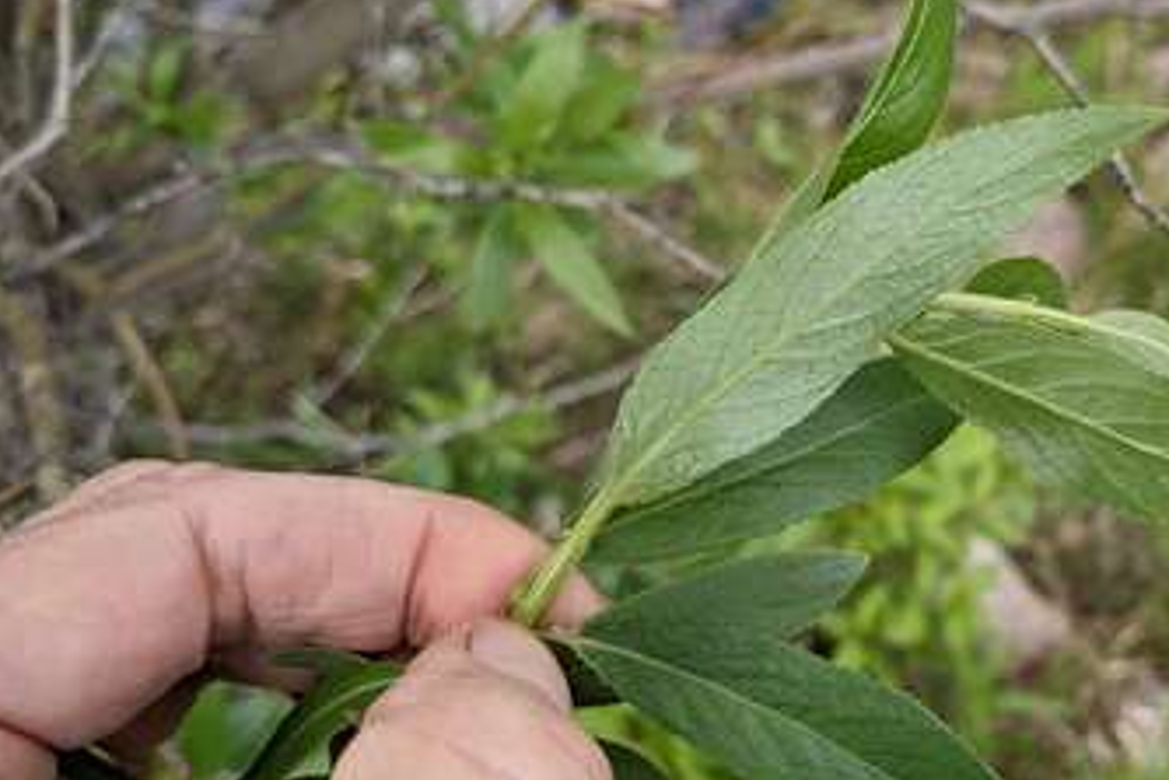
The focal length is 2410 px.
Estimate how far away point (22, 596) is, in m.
0.27
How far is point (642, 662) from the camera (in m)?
0.25
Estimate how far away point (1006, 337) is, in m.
0.23
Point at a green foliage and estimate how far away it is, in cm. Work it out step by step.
Pixel: (841, 295)
Edges: (603, 491), (1156, 113)
Size in pixels = sqrt((1156 - 603)^2 + (491 - 113)^2) = 670 px
Real size ≈ 6.3 cm
Depth = focal length * real size / size in pixels = 2410 * 6.3 / 670 = 22.7 cm
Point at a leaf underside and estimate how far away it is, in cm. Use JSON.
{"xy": [1128, 421], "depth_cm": 22.9}
